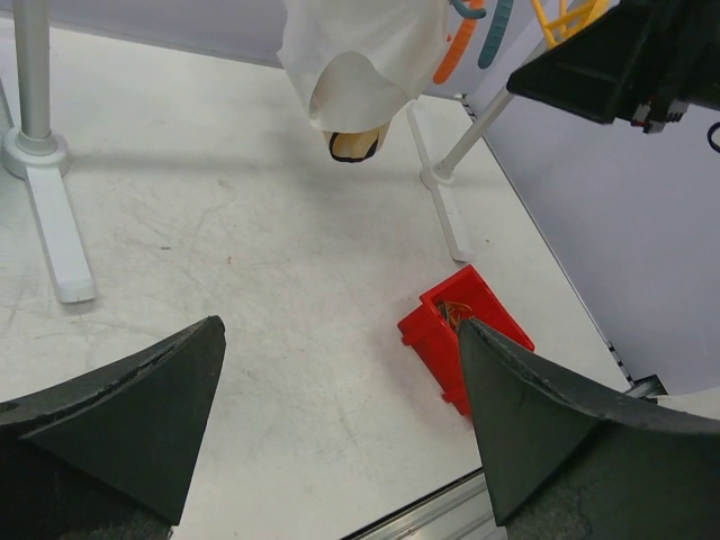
Input: How far is point column 375, row 411 from me, looking through this camera?
Options: 31 cm | 52 cm | 19 cm
Output: 52 cm
Input: So how far away from us is point column 569, row 460 in this picture?
Options: 7 cm | 4 cm
Output: 7 cm
Input: Which lies at the greater depth: the white underwear at column 360, row 51 or point column 170, row 140?
Options: point column 170, row 140 | the white underwear at column 360, row 51
Output: point column 170, row 140
Input: Camera distance of point column 585, row 507?
Options: 7 cm | 3 cm
Output: 7 cm
